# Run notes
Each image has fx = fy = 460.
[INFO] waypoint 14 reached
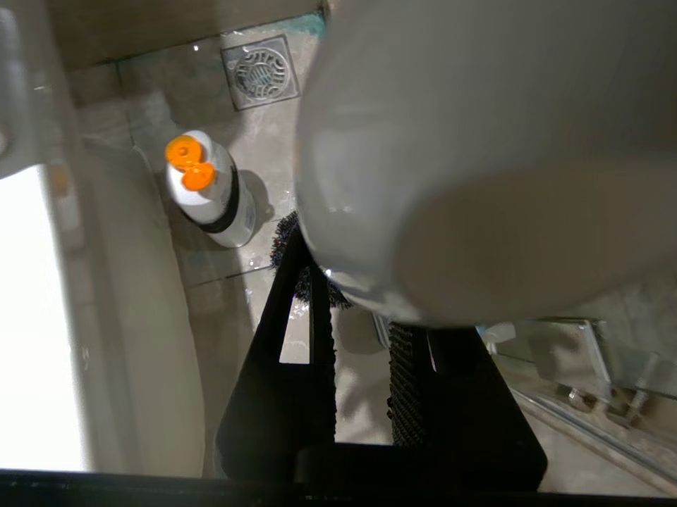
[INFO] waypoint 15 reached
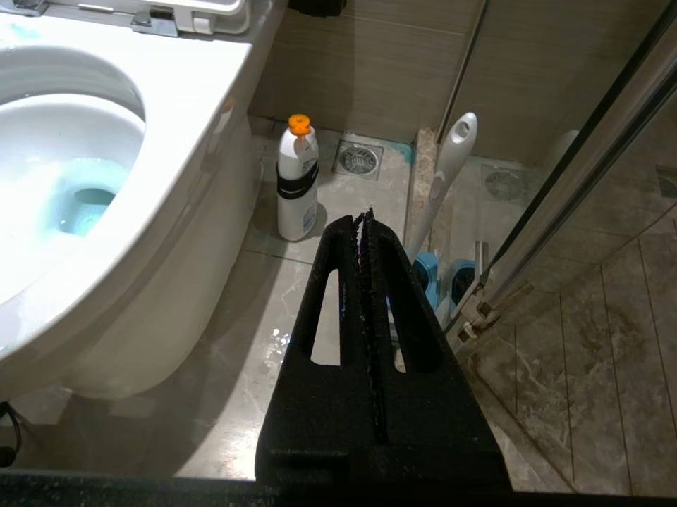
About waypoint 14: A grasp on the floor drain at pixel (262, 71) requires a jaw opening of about 97 millimeters.
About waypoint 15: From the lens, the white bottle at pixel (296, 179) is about 730 millimeters away.
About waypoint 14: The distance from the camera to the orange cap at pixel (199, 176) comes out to 375 millimeters.
